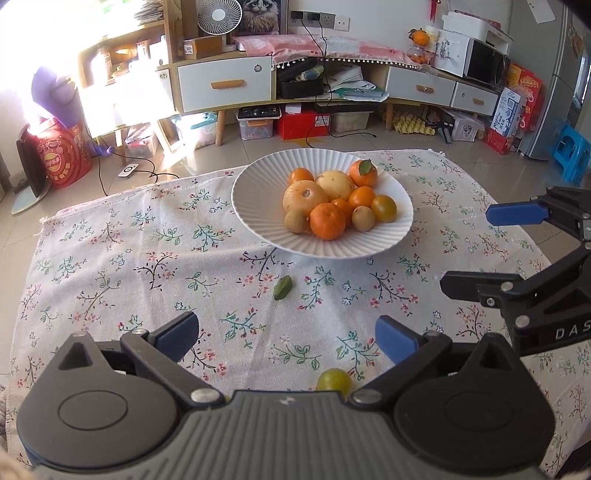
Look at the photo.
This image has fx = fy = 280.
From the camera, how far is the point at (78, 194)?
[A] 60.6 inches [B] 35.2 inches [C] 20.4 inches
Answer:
[B]
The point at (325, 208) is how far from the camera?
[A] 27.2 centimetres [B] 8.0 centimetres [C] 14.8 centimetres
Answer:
[A]
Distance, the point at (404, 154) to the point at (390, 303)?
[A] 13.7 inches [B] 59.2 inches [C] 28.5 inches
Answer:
[A]
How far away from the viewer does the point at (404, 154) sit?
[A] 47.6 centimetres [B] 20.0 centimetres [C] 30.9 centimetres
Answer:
[A]
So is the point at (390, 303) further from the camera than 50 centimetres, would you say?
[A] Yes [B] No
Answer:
[B]
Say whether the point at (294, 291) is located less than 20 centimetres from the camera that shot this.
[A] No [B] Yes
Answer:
[A]
